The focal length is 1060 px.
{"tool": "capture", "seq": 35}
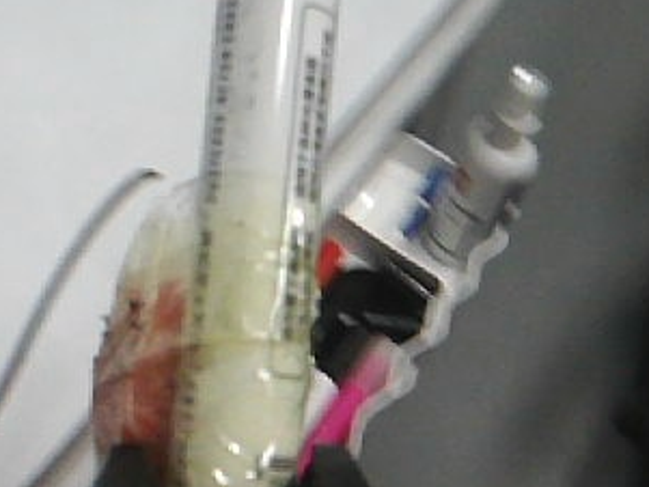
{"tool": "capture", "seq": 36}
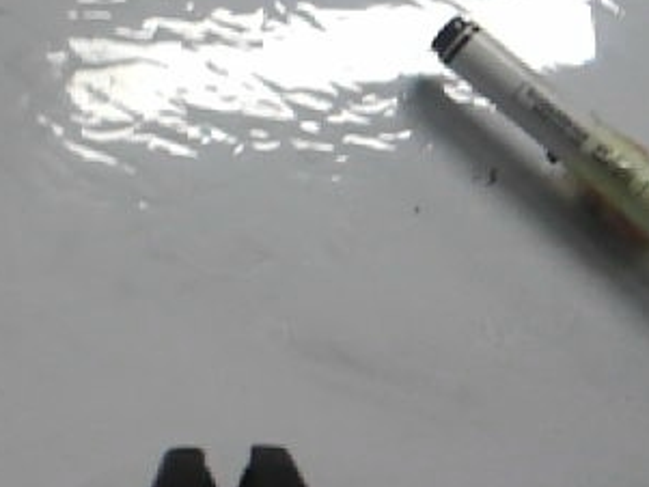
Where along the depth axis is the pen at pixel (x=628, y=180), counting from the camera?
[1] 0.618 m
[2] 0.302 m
2
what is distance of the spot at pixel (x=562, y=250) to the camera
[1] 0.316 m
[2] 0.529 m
1
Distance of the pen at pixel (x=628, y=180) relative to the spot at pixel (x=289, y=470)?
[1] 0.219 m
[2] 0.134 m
1
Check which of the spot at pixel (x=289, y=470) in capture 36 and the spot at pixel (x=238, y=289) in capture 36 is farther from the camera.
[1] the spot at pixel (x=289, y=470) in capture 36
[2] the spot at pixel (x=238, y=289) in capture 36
2
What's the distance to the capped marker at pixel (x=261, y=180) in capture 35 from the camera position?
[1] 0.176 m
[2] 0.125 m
2
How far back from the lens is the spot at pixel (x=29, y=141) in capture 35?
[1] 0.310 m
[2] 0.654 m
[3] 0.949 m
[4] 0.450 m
1
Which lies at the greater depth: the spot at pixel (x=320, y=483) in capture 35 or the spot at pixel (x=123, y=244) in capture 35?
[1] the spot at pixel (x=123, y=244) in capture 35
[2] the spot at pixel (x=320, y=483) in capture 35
1
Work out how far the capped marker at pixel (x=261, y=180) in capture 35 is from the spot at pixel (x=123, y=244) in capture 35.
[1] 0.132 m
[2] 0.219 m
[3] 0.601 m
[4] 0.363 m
2
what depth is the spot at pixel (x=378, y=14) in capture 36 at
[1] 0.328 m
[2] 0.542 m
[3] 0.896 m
1
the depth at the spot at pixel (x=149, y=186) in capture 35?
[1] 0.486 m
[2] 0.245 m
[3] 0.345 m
3
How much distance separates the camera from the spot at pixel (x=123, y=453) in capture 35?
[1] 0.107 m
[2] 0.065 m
1
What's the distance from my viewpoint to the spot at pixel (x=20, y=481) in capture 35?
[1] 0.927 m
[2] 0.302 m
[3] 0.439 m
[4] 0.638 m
2
